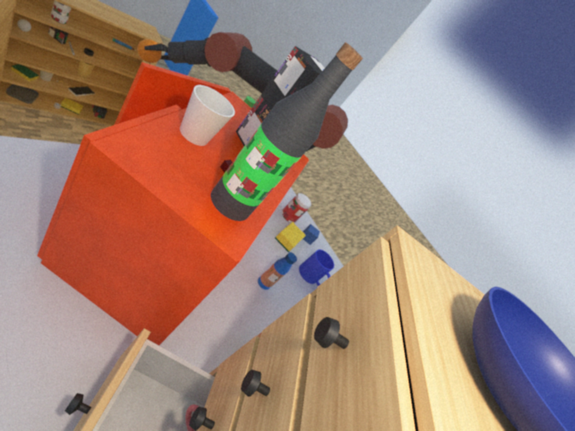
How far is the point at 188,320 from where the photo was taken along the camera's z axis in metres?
0.75

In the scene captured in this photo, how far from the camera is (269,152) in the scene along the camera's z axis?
1.569ft

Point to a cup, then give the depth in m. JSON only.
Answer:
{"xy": [203, 117], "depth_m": 0.585}

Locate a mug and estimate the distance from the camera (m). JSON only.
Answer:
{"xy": [315, 268], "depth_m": 1.052}

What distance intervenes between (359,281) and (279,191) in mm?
378

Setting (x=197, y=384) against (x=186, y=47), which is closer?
(x=197, y=384)

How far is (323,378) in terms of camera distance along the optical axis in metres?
0.31

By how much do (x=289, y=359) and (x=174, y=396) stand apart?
0.35m

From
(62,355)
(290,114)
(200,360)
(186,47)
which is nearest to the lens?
(290,114)

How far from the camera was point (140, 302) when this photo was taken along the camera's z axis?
0.60m

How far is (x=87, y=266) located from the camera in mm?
601

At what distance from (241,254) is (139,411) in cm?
32.2

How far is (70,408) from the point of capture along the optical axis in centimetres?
46.5

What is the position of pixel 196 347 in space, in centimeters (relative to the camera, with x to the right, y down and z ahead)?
(-19.0, 27.6, 71.7)

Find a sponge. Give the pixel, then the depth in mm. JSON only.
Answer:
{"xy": [290, 236], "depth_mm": 1125}

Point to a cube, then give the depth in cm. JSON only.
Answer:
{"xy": [310, 234], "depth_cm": 120.7}

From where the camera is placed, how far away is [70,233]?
1.878 ft

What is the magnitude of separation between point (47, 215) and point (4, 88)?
6.283ft

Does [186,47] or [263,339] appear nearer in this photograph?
[263,339]

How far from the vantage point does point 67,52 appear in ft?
6.32

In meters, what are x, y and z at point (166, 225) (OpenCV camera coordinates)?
(-0.179, 0.014, 0.505)
